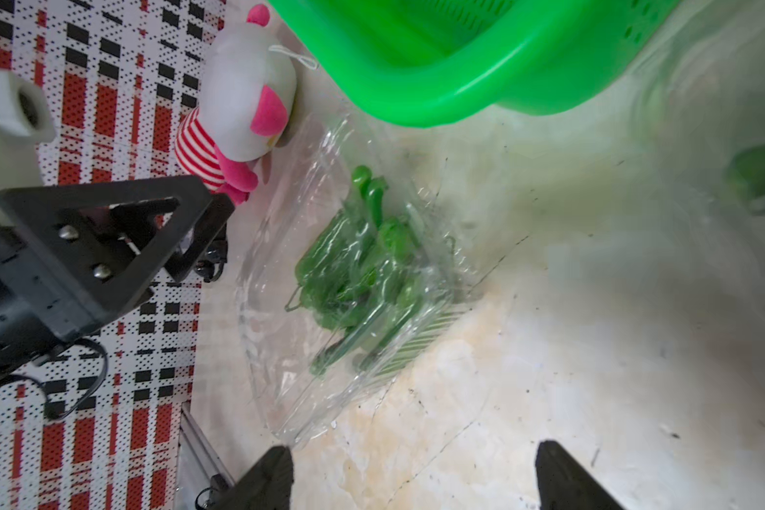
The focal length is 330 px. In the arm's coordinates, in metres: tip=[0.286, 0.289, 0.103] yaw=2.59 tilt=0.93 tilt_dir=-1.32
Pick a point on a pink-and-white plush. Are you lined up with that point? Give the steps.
Pink-and-white plush: pixel (229, 131)
Going straight down, the gripper lands at: (543, 414)
Error right in the image ≈ -0.264 m
Error up in the image ≈ 0.216 m
Image right, in the arm's axes = (cos(yaw), sin(yaw)) = (cos(2.59), sin(2.59)) = (-0.852, 0.524)
Image up, in the arm's axes = (-sin(yaw), cos(yaw)) = (-0.524, -0.852)
Move = error right · image right + error up · image up = -0.264 · (-0.852, 0.524) + 0.216 · (-0.524, -0.852) = (0.112, -0.322) m
Goal = tip + move = (0.286, 0.289) + (0.112, -0.322) = (0.398, -0.033) m
Length of the move = √(0.112² + (-0.322)²) = 0.341 m
Lined up (within 0.02 m)? 0.341 ≥ 0.02, so no
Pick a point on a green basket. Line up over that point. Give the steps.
Green basket: pixel (431, 76)
Going straight down, the gripper lands at: (543, 414)
Error right in the image ≈ 0.013 m (measured in the arm's xy plane; from this camera angle, the point appears left of the landing spot)
Error up in the image ≈ 0.108 m
Image right, in the arm's axes = (cos(yaw), sin(yaw)) = (cos(2.59), sin(2.59)) = (-0.852, 0.524)
Image up, in the arm's axes = (-sin(yaw), cos(yaw)) = (-0.524, -0.852)
Move = error right · image right + error up · image up = 0.013 · (-0.852, 0.524) + 0.108 · (-0.524, -0.852) = (-0.068, -0.085) m
Goal = tip + move = (0.286, 0.289) + (-0.068, -0.085) = (0.218, 0.204) m
Length of the move = √((-0.068)² + (-0.085)²) = 0.109 m
Lined up before moving (within 0.02 m)? 0.109 ≥ 0.02, so no
